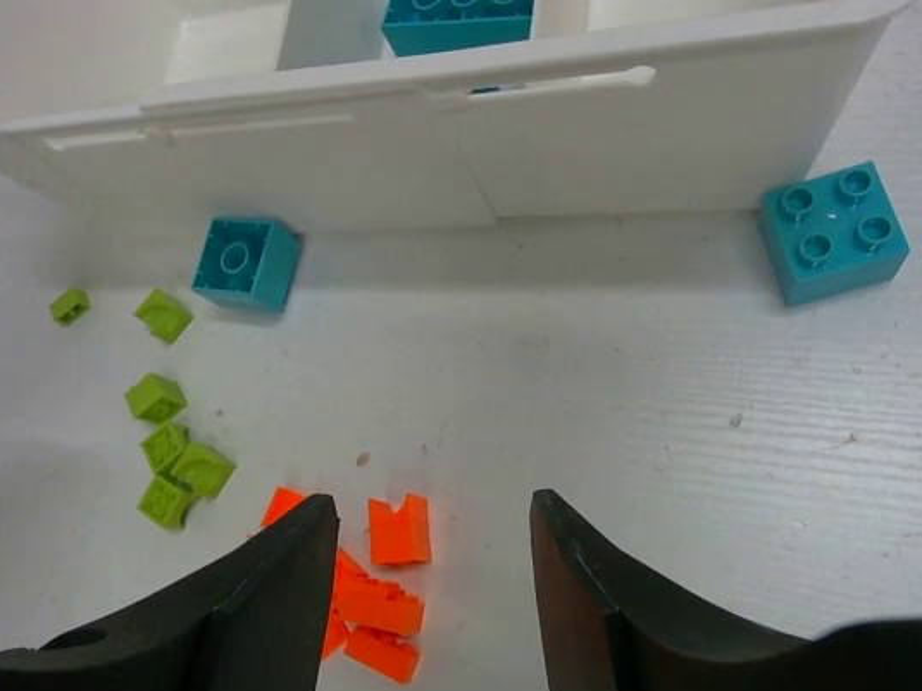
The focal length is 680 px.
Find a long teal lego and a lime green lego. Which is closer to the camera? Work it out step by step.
Long teal lego: at (834, 236), depth ≈ 19.9 cm
Lime green lego: at (155, 400), depth ≈ 27.4 cm
Comparison: 19.9 < 27.4
Answer: long teal lego
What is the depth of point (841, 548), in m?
0.197
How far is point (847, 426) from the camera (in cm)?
20.3
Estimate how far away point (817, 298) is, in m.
0.212
